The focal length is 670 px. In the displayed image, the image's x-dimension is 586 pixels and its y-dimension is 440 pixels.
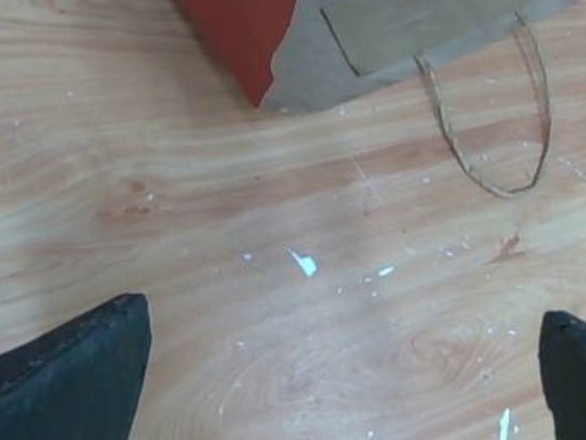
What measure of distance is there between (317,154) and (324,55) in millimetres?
52

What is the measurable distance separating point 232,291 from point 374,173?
95 mm

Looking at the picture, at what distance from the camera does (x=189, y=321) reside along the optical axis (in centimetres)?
30.2

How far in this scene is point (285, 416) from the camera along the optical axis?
1.004 feet

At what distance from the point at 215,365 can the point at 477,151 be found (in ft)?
0.592

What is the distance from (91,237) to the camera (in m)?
0.296

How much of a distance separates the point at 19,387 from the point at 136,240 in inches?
8.21

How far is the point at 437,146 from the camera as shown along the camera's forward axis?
355 mm

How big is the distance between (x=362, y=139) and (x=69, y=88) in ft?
0.461

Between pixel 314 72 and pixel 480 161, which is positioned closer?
pixel 314 72

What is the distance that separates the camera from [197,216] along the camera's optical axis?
0.311 meters

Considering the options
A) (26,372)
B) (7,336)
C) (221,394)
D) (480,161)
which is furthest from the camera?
(480,161)

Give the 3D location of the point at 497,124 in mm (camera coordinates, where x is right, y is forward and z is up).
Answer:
(115, 369, 54)

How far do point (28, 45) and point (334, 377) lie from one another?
20.4cm

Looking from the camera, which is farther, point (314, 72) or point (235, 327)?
point (314, 72)

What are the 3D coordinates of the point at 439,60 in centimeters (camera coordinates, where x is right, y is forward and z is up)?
(8.0, 36.3, 8.7)

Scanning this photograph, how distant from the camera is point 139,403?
0.949 feet

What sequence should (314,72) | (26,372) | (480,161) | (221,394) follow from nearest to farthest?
(26,372), (221,394), (314,72), (480,161)

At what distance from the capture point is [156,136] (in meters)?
0.312

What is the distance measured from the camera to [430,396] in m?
0.328

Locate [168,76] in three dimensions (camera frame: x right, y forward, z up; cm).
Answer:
(-5.7, 31.9, 6.7)

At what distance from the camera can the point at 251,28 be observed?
24.7cm

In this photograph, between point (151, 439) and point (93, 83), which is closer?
point (151, 439)
